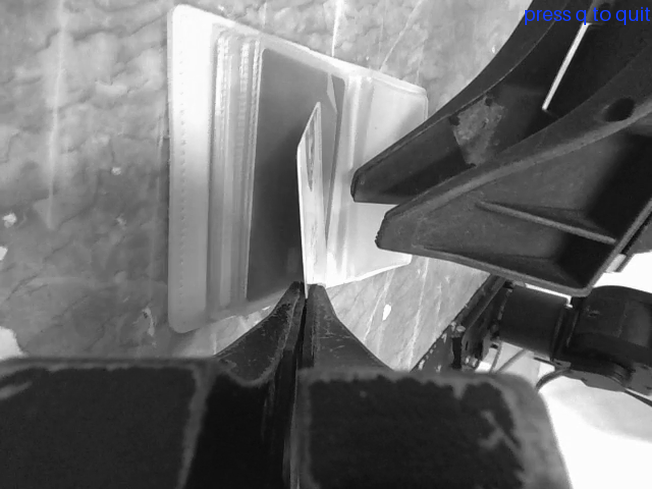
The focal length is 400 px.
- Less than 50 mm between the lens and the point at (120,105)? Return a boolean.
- false
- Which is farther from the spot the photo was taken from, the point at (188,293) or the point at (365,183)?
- the point at (365,183)
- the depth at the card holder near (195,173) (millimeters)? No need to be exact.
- 134 mm
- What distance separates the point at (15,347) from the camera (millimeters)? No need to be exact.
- 104 mm
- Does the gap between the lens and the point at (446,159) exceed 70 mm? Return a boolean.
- true
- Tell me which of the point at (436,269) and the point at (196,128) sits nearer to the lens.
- the point at (196,128)
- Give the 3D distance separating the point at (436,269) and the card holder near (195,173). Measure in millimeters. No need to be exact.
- 216 mm
